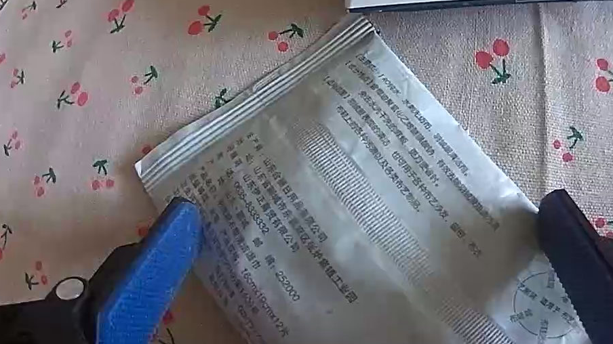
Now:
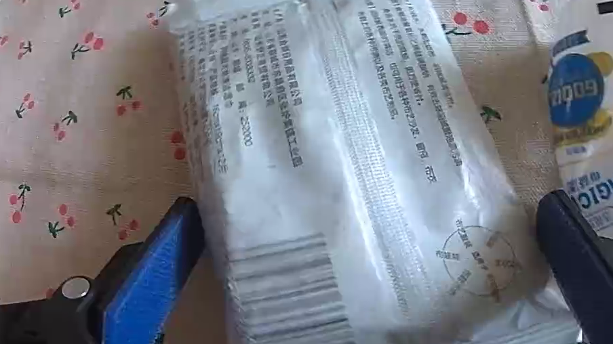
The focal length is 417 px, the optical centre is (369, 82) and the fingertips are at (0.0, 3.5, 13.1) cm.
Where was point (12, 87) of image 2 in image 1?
[3, 117]
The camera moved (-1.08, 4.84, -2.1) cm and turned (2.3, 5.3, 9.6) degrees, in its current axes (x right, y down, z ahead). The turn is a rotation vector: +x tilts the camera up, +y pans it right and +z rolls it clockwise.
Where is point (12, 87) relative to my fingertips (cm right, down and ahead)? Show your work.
Same point in image 1: (3, 117)
Lens distortion: too large to triangulate
Depth by eye ≈ 14.1 cm
Right of the camera ≈ -16.6 cm
Down from the camera ≈ 0.2 cm
From the fingertips = (right, down, depth) - fingertips = (-16.6, 0.2, 14.1) - (0.0, 3.5, 13.1) = (-16.6, -3.3, 1.0) cm
Between the fingers? no
